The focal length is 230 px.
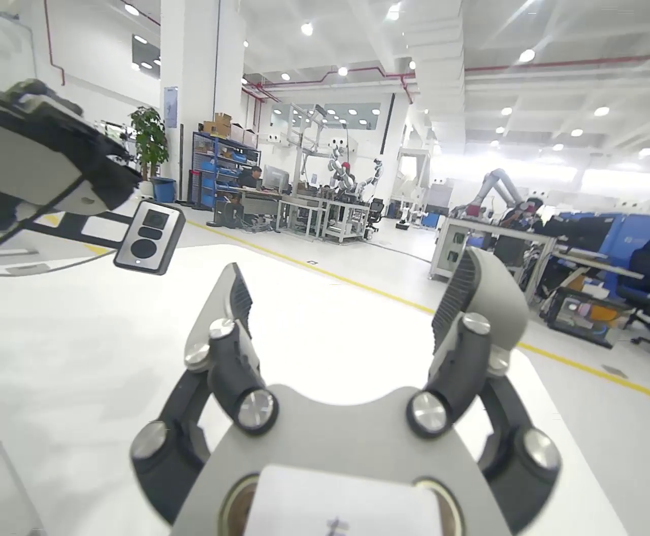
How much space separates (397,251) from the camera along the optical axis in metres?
4.808

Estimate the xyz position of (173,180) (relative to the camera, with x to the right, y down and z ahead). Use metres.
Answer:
(-3.330, -1.371, 4.412)

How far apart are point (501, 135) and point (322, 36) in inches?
209.25

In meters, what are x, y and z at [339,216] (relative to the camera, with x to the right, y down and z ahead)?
(-0.101, -0.683, 4.552)

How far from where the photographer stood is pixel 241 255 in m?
0.798

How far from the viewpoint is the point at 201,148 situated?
167.21 inches

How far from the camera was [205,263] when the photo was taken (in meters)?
0.670

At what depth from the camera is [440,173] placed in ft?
22.694

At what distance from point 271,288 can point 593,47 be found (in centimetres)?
699.5

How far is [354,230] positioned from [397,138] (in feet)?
11.665

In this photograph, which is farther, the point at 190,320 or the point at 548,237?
the point at 548,237

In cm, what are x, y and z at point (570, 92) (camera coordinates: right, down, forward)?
(489.1, -342.1, 489.1)

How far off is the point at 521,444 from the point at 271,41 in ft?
25.405

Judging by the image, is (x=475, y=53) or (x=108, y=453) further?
(x=475, y=53)

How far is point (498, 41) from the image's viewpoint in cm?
454.2

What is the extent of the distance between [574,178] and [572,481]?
319.04 inches

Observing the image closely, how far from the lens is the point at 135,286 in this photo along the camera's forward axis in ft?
1.586

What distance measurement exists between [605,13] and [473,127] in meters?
2.995

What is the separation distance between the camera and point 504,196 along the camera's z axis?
3214 millimetres

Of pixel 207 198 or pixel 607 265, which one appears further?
pixel 207 198

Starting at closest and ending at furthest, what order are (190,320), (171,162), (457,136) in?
(190,320) → (171,162) → (457,136)

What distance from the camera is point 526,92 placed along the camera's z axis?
522.1cm

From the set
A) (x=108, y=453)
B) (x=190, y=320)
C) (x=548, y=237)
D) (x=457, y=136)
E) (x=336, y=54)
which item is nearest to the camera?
(x=108, y=453)
